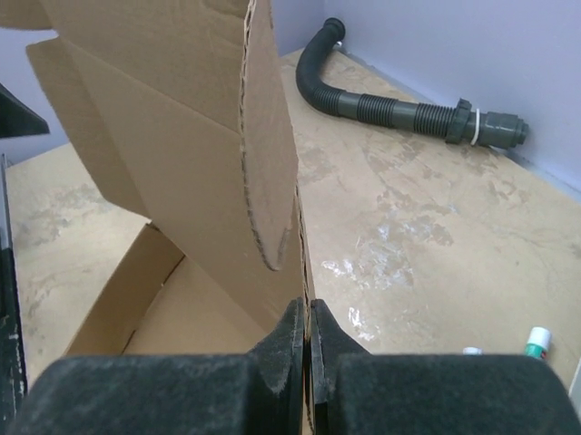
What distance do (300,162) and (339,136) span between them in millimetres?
89

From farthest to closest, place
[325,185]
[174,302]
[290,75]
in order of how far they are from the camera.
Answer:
[290,75]
[325,185]
[174,302]

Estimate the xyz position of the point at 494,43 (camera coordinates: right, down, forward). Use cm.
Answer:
(30.0, -25.6, 56.3)

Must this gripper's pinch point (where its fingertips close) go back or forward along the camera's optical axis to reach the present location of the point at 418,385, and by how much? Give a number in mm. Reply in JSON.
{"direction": "back", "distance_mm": 116}

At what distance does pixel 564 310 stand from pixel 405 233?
0.656 feet

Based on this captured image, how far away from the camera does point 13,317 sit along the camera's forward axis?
52.5cm

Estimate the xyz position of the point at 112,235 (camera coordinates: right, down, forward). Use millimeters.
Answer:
(-265, 27, 601)

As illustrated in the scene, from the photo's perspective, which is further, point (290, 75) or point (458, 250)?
point (290, 75)

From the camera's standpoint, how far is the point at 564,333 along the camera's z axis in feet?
1.310

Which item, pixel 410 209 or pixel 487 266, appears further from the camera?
pixel 410 209

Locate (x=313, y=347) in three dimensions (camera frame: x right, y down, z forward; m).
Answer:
(0.005, 0.030, 0.091)

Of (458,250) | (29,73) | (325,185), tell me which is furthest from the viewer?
(29,73)

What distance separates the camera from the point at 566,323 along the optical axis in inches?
15.97

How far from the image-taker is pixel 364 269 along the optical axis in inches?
19.40

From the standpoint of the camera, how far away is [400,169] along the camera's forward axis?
598mm

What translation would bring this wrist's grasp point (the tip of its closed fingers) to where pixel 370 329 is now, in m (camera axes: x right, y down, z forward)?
(0.084, 0.098, 0.291)

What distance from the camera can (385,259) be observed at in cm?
49.7

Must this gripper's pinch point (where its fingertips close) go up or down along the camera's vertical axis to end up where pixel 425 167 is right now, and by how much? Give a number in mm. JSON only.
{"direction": "up", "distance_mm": 105}

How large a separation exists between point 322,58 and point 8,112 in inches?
22.79

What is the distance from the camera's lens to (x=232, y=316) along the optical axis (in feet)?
1.414

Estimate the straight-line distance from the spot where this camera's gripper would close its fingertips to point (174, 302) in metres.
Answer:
0.344

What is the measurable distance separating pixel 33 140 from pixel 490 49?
81.5 cm

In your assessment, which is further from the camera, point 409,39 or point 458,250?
point 409,39

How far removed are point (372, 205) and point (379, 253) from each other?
85mm

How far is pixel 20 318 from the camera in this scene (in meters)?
0.529

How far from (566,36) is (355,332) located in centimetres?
44.7

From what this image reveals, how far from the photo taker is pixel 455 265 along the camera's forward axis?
47.4cm
